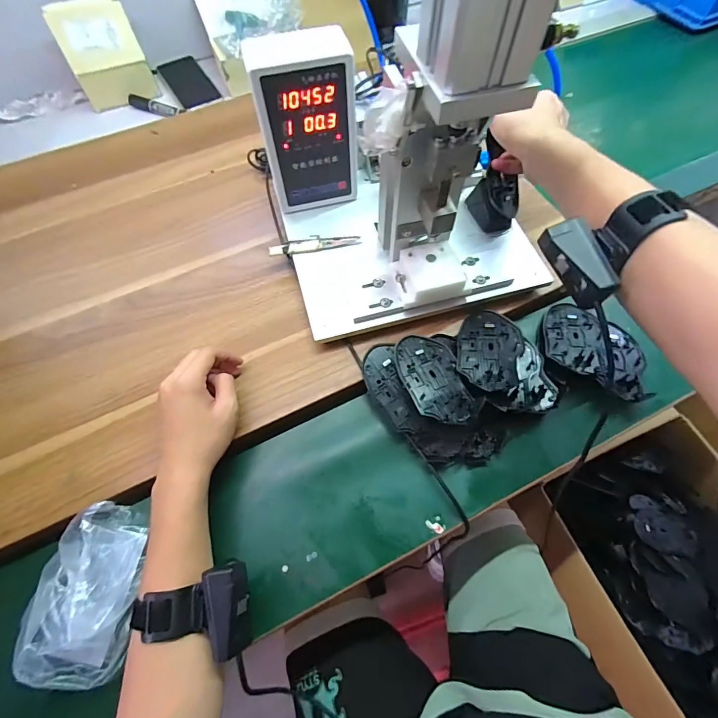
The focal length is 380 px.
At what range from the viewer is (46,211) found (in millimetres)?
557

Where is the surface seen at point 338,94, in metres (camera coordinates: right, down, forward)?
(-0.022, -0.290, 0.419)

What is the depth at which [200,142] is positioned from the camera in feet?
2.397

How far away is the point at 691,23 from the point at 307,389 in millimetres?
1179

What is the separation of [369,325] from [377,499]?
19.4 cm

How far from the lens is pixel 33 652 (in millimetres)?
313

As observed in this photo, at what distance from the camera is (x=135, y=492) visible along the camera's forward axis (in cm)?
41.0

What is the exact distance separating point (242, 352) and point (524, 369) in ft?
1.098

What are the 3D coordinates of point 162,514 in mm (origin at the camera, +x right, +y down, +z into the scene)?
(-179, 141, 347)

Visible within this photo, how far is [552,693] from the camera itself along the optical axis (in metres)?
0.434

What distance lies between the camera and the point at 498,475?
0.428 meters

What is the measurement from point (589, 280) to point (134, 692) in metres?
0.477

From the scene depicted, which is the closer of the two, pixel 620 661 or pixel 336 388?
pixel 336 388

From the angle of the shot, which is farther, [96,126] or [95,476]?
[96,126]

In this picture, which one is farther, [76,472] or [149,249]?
[149,249]

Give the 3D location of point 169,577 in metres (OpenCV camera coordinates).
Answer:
(-0.162, 0.187, 0.327)

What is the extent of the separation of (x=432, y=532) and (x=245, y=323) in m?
0.328

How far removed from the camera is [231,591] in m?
0.314

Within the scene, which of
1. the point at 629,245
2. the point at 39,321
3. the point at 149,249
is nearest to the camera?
the point at 629,245

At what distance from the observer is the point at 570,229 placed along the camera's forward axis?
305 millimetres

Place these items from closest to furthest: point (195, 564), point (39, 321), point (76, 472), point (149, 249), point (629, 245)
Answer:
point (629, 245)
point (195, 564)
point (76, 472)
point (39, 321)
point (149, 249)

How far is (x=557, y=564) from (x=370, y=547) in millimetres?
508

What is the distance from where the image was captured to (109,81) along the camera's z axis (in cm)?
71.6
